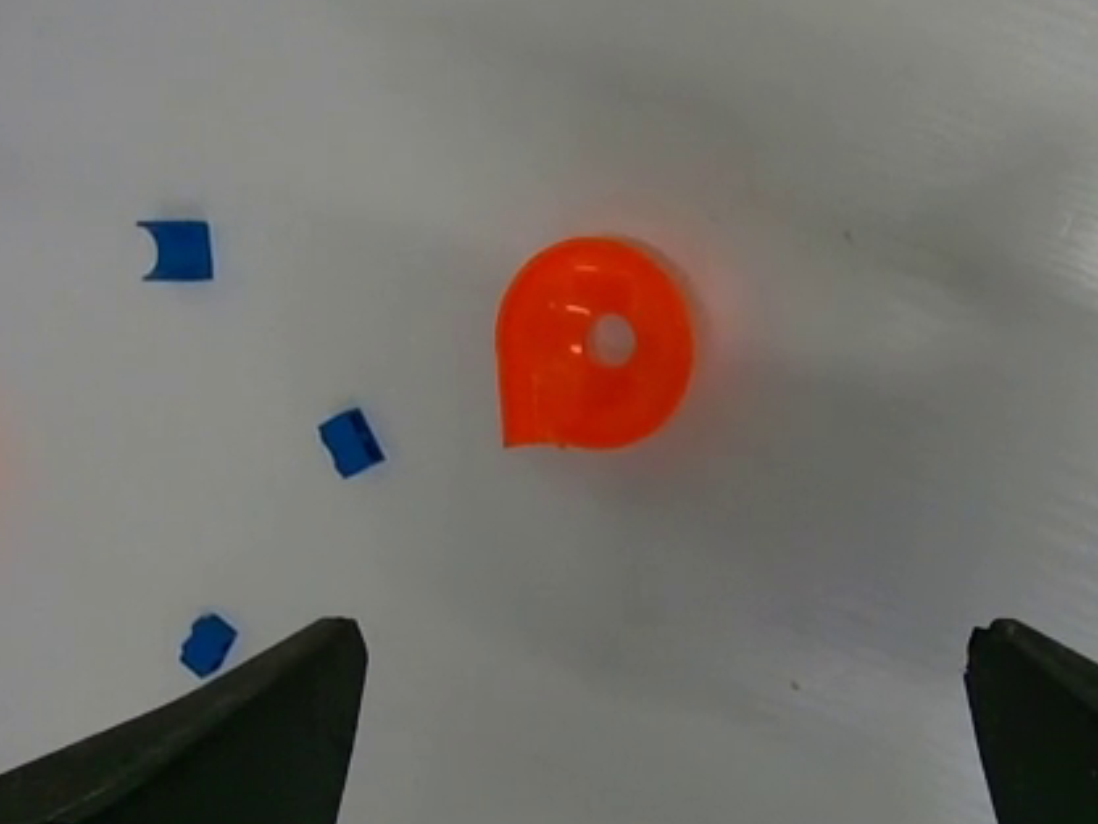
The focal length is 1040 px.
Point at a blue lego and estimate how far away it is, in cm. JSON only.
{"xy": [351, 440], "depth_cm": 27.1}
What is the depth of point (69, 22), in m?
0.273
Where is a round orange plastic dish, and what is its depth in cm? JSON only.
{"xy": [572, 393], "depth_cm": 24.1}
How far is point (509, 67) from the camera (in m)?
0.241
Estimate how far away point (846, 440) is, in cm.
23.8
